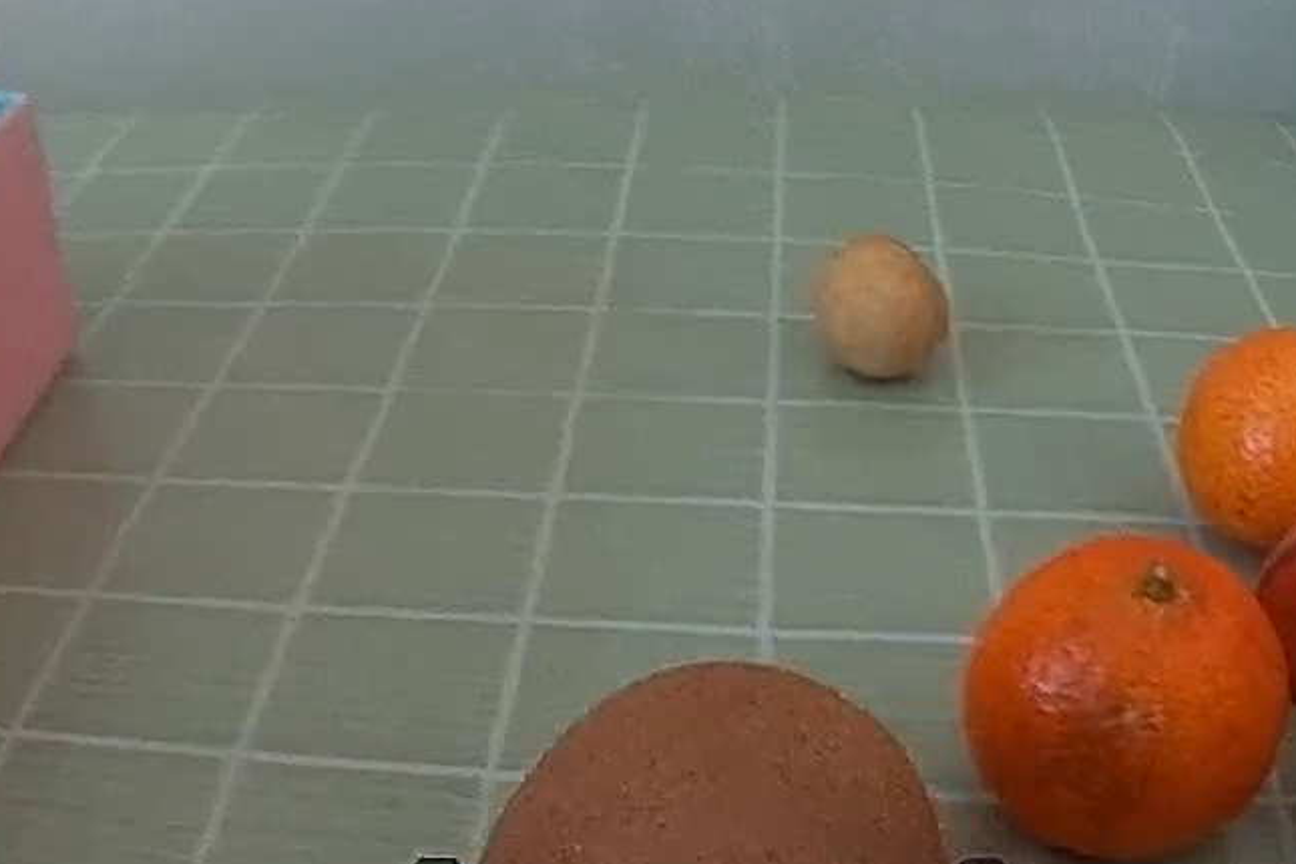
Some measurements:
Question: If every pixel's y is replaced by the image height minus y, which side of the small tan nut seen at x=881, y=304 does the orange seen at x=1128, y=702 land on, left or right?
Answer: right

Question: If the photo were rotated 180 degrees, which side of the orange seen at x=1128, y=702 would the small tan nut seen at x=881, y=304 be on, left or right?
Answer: right

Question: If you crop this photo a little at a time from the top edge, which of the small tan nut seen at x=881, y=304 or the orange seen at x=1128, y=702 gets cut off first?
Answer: the small tan nut

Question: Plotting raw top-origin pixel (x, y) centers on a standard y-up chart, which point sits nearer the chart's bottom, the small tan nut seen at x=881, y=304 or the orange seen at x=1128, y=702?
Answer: the small tan nut

